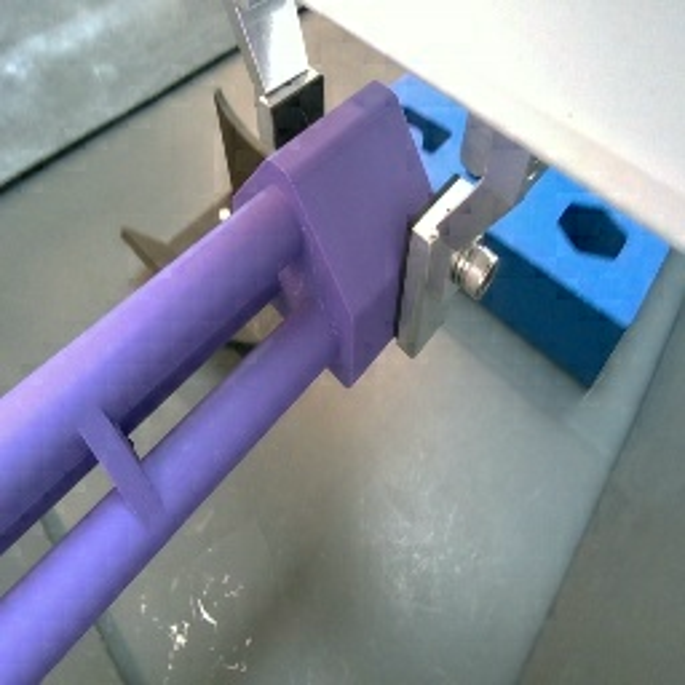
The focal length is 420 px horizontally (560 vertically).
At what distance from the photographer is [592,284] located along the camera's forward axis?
25.0cm

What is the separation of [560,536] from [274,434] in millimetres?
172

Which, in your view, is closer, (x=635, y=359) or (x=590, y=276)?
(x=590, y=276)

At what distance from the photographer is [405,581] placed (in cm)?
22.2

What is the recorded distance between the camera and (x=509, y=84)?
0.069 m

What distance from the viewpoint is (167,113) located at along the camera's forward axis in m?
0.446

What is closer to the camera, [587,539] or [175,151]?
[587,539]

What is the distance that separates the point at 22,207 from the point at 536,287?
17.13 inches

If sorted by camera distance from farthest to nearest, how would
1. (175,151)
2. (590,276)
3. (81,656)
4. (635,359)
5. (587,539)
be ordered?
1. (175,151)
2. (635,359)
3. (590,276)
4. (587,539)
5. (81,656)

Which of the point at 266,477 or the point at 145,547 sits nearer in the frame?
the point at 145,547

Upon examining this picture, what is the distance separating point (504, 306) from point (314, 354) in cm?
21.7

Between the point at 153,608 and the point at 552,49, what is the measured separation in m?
0.246

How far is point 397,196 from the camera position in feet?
0.382

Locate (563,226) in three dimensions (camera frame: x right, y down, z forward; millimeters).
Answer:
(162, -62, 294)

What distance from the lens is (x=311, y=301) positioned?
0.120m

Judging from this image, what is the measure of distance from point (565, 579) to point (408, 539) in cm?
8.1

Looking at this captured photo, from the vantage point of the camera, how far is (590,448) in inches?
10.04

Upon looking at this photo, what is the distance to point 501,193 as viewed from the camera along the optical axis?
95 mm

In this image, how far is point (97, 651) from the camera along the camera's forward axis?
0.652 feet

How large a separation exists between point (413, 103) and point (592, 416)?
8.94 inches

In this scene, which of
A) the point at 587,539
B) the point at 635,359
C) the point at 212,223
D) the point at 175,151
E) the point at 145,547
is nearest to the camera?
the point at 145,547

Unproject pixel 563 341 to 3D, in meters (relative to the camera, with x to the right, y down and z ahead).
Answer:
(0.149, -0.001, 0.271)

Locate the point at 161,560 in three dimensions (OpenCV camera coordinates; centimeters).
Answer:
(-9.6, 9.1, 23.1)
